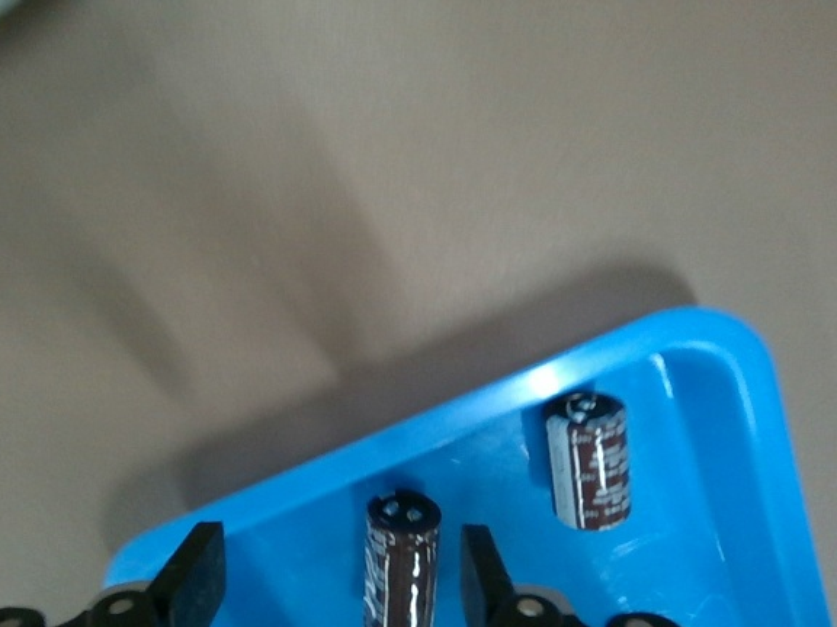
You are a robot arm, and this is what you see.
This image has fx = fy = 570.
Is your hand currently to the left of the tray near x=712, y=552? True or false?
Answer: True
For avoiding the dark cylindrical capacitor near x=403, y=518, which lateral direction is correct for the gripper?
Answer: left
If the gripper moves 0.028 metres forward, will its fingertips undershoot the dark cylindrical capacitor? True or false?
Answer: True
